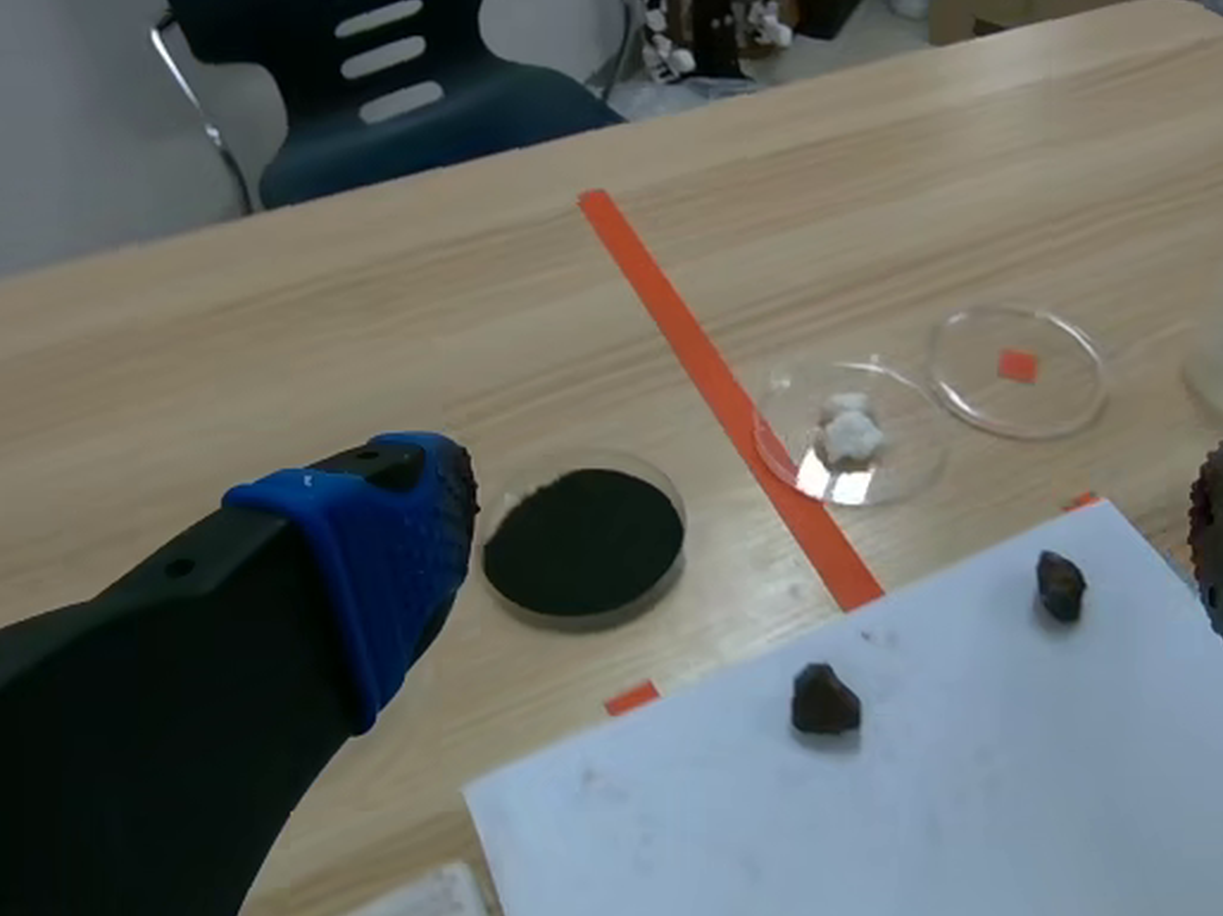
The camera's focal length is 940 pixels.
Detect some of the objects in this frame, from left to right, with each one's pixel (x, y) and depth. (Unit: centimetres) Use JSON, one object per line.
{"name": "petri dish", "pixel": [593, 538], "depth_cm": 39.4}
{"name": "dark brown rock", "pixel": [822, 705], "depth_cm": 33.7}
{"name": "white chunk", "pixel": [833, 405], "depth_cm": 43.8}
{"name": "white chunk", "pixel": [850, 438], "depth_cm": 42.3}
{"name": "petri dish", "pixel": [912, 458], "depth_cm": 43.3}
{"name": "petri dish", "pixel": [1000, 369], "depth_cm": 47.2}
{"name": "dark brown rock", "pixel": [1062, 588], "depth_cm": 36.8}

